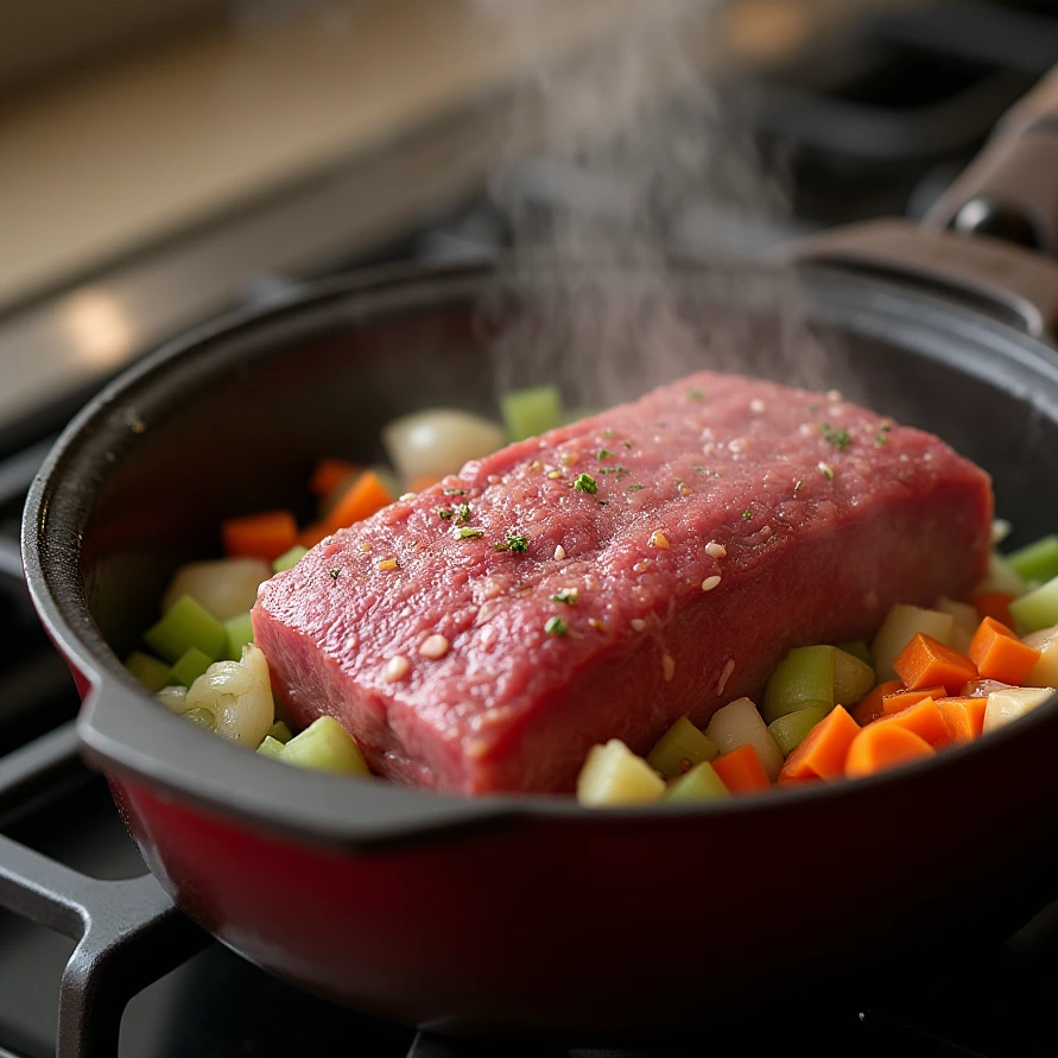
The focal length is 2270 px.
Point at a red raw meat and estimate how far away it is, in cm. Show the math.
Pixel: (618, 580)
Endpoints: (277, 683), (976, 470)
Apparent size = sqrt((976 - 277)^2 + (683 - 470)^2) = 731 px
True size: about 17.2 cm
Depth = focal length * true size / apparent size = 2270 * 17.2 / 731 = 53.4 cm
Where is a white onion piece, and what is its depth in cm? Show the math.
Pixel: (439, 442)
Endpoints: (385, 448), (505, 432)
Apparent size = sqrt((505 - 385)^2 + (448 - 432)^2) = 121 px
True size: about 3.5 cm
Depth = focal length * true size / apparent size = 2270 * 3.5 / 121 = 65.7 cm
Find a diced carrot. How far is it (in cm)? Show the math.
Pixel: (884, 748)
Endpoints: (846, 759), (924, 740)
Apparent size = sqrt((924 - 846)^2 + (759 - 740)^2) = 80 px
True size: about 1.8 cm
Depth = focal length * true size / apparent size = 2270 * 1.8 / 80 = 51.1 cm
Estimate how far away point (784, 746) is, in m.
0.537
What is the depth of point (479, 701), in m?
0.489
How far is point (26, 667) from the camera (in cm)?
62.9
